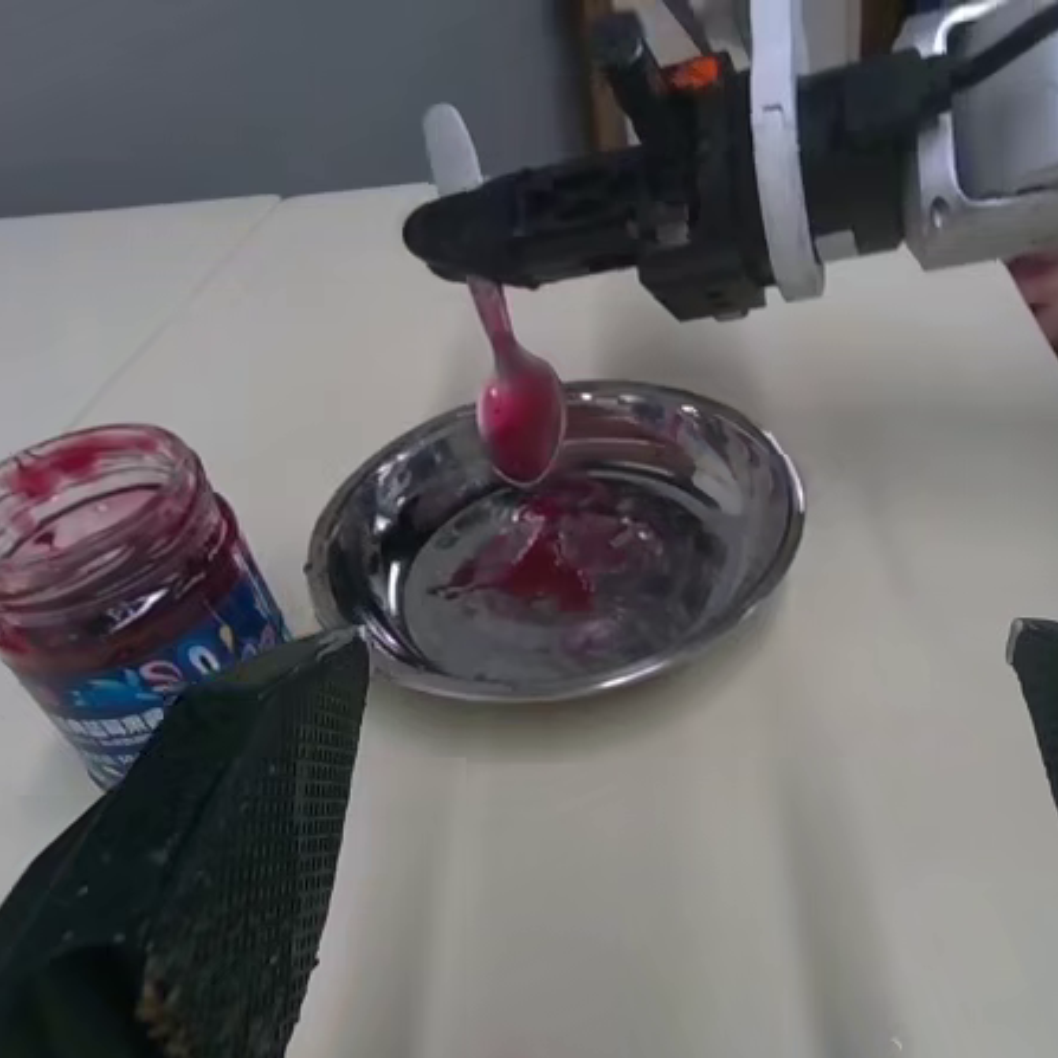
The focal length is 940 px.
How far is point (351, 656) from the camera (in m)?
0.10
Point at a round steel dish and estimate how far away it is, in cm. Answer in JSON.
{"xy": [772, 510], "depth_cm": 26.6}
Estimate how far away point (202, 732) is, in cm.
7.1
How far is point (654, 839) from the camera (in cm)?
20.9
